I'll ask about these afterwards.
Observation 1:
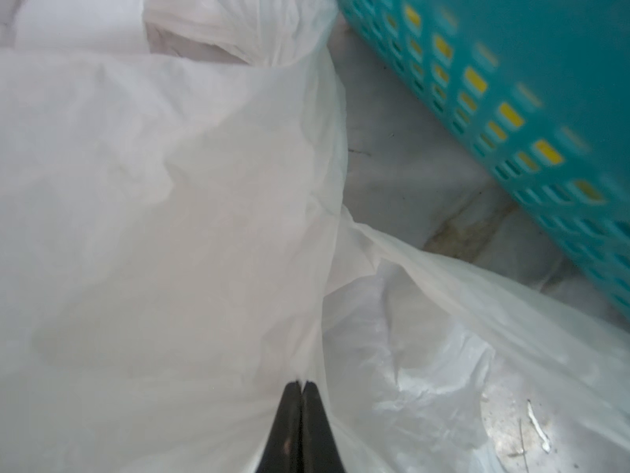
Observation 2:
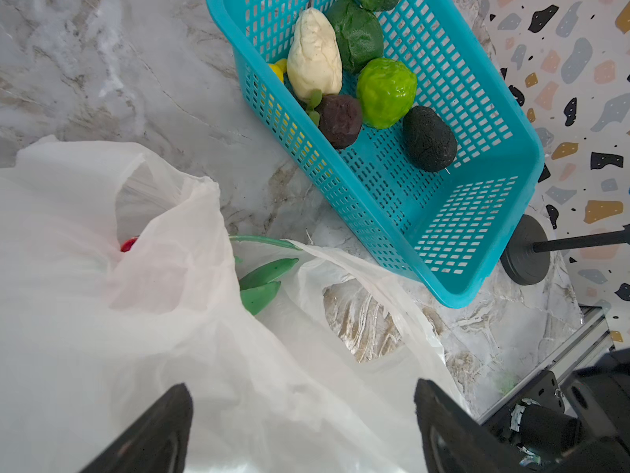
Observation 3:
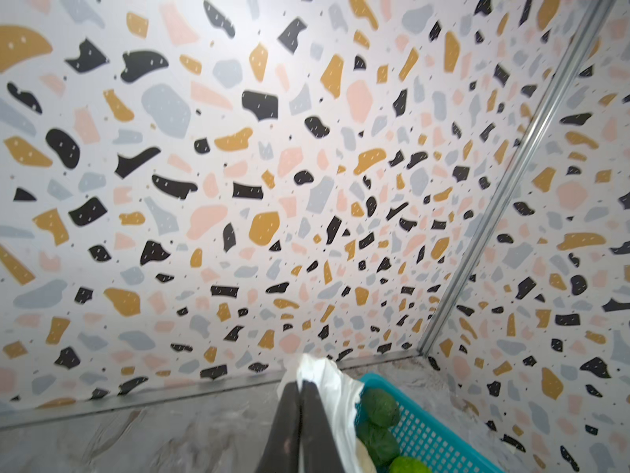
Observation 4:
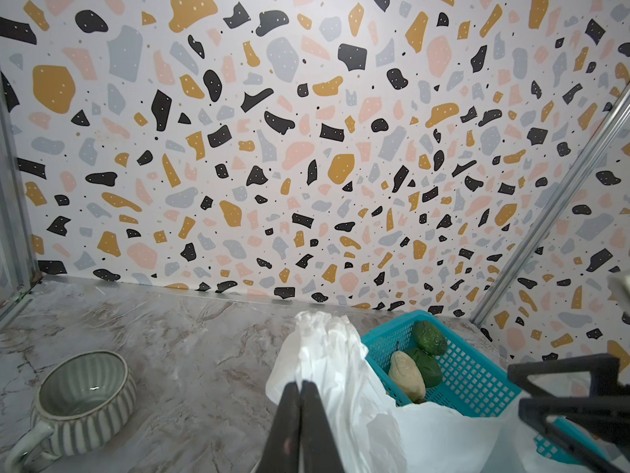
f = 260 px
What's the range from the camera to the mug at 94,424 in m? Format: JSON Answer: {"answer_m": 0.28}
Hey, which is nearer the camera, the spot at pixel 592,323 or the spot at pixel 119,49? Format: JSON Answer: {"answer": "spot at pixel 119,49"}
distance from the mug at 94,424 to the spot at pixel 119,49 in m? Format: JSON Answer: {"answer_m": 0.49}
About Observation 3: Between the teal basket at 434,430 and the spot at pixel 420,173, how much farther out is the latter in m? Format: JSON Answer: {"answer_m": 0.12}
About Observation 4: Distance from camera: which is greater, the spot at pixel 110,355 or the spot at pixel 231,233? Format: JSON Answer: {"answer": "spot at pixel 231,233"}
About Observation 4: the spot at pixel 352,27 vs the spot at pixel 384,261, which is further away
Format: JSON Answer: {"answer": "spot at pixel 384,261"}
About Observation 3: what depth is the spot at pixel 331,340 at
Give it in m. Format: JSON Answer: {"answer_m": 0.69}
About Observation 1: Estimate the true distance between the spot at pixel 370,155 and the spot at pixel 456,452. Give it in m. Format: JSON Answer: {"answer_m": 0.12}
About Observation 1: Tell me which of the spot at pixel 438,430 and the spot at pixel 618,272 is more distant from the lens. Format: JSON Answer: {"answer": "spot at pixel 438,430"}
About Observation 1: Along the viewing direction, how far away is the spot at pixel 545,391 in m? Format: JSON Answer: {"answer_m": 0.11}
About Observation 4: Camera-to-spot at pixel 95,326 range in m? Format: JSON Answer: {"answer_m": 0.44}
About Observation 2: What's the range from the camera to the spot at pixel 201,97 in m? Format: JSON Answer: {"answer_m": 0.30}
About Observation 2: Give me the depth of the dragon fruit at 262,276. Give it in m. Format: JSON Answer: {"answer_m": 0.26}
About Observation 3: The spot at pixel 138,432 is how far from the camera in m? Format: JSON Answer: {"answer_m": 0.41}
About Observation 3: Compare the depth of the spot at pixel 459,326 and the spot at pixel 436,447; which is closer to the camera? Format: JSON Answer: {"answer": "spot at pixel 436,447"}
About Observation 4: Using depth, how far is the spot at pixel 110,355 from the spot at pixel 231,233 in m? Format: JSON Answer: {"answer_m": 0.31}
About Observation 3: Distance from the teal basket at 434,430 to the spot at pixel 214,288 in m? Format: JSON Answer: {"answer_m": 0.47}
